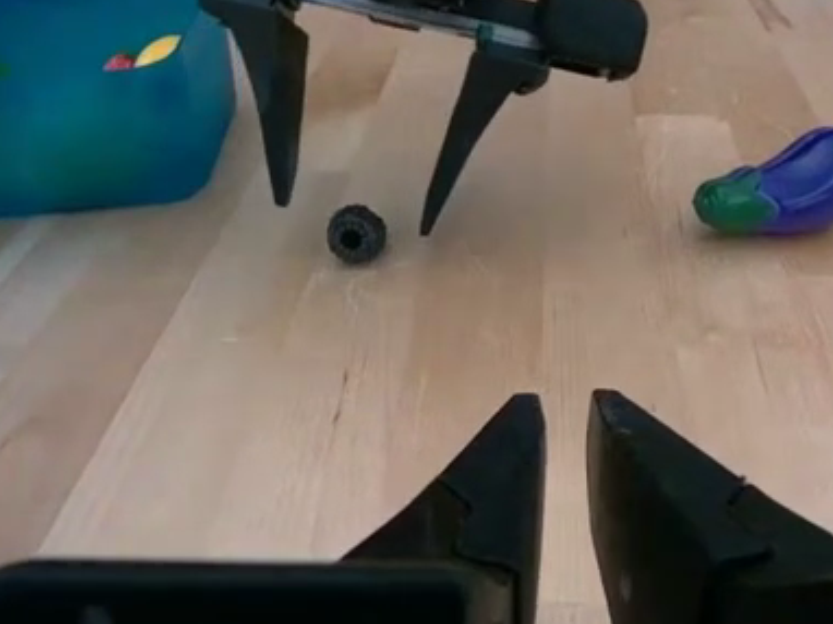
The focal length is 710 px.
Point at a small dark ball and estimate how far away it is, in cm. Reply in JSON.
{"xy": [358, 232], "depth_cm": 27.9}
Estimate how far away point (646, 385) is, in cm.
23.2
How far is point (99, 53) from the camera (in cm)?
36.9
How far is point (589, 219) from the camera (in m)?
0.302
